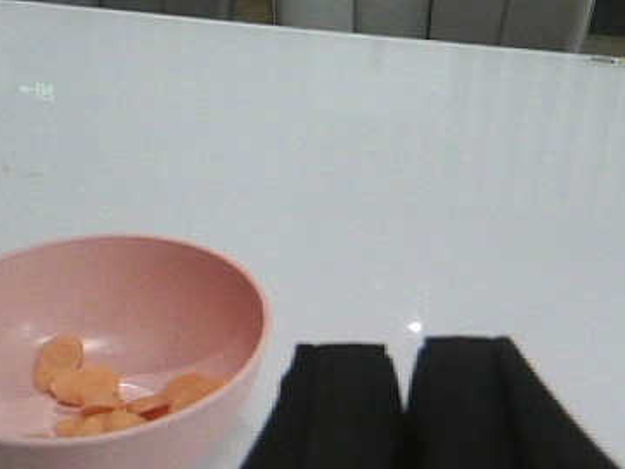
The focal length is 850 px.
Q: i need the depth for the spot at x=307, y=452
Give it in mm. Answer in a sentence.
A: The distance between the lens and the spot at x=307, y=452 is 93 mm.
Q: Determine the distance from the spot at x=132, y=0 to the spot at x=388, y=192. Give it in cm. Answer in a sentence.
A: The actual distance between the spot at x=132, y=0 and the spot at x=388, y=192 is close to 90.5 cm.
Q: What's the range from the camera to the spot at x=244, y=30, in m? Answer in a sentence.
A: From the viewpoint of this photo, the spot at x=244, y=30 is 0.893 m away.
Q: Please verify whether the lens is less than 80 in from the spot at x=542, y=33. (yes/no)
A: Yes.
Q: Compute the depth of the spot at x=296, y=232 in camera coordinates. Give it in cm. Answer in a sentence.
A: The estimated depth of the spot at x=296, y=232 from the camera is 53.0 cm.
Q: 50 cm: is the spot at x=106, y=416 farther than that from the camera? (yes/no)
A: No.
